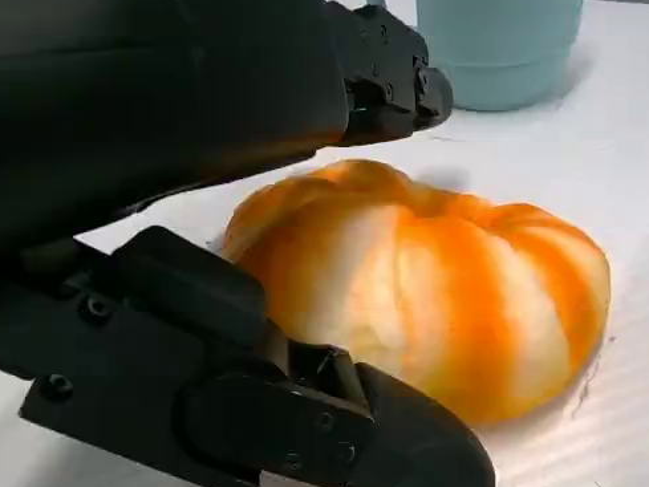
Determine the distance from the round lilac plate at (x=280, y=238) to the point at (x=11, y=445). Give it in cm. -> Round lilac plate not found
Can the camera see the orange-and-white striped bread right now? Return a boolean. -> True
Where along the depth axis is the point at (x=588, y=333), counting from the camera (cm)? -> 12.2
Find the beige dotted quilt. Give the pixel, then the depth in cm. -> Not in view
